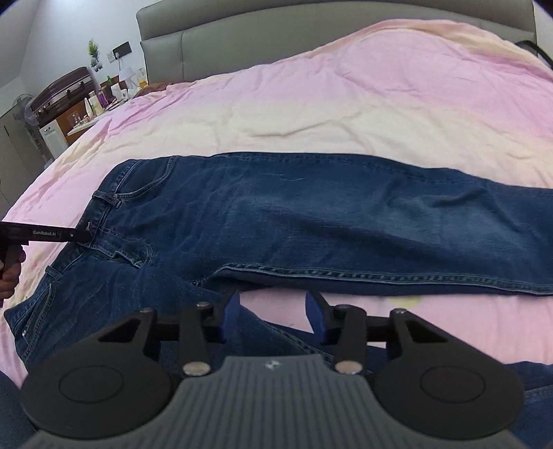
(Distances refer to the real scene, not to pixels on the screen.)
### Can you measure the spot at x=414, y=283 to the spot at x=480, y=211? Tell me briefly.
131 mm

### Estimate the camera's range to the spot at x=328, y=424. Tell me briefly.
It's roughly 39 mm from the lens.

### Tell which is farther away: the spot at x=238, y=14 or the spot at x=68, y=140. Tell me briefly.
I'd go with the spot at x=68, y=140.

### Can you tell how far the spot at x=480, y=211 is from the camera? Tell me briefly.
It's about 215 mm away.

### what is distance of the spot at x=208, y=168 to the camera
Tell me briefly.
It's roughly 338 mm from the lens.

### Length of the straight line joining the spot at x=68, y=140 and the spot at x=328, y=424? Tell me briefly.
My estimate is 1944 mm.

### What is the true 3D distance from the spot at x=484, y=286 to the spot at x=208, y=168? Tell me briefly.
Around 349 mm, point to point.

